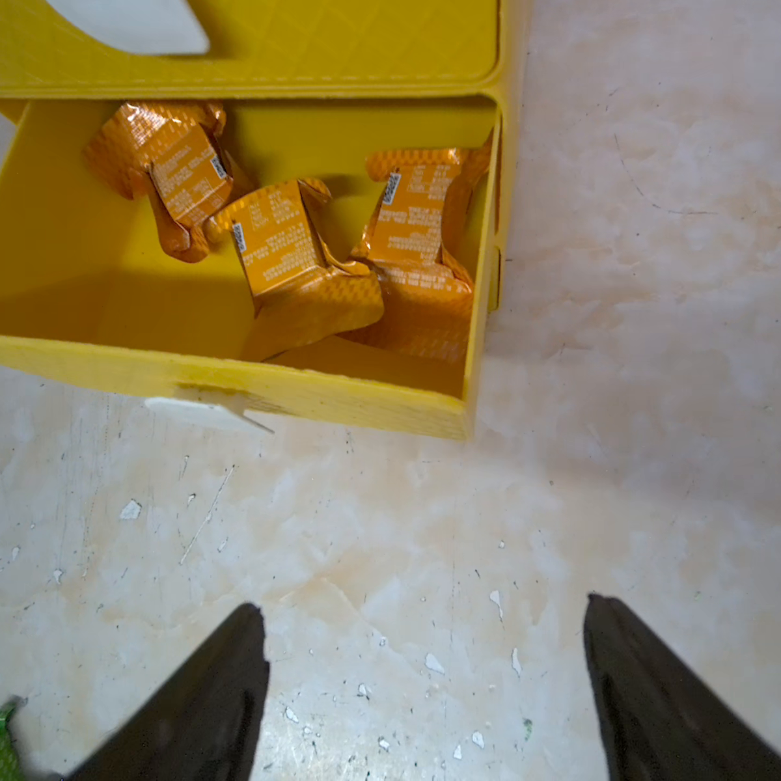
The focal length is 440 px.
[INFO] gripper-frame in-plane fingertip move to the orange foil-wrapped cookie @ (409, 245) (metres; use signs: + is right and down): [-0.009, -0.053]
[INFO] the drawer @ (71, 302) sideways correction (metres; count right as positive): -0.158
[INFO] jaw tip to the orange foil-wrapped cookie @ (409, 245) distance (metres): 0.129
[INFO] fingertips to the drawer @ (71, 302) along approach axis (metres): 0.122
